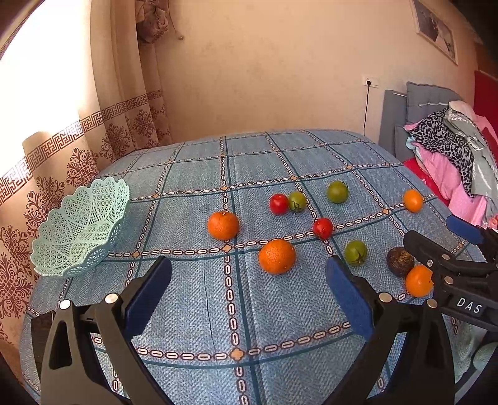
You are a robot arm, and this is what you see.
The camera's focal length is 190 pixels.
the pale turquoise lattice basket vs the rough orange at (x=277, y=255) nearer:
The rough orange.
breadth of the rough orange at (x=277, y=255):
4cm.
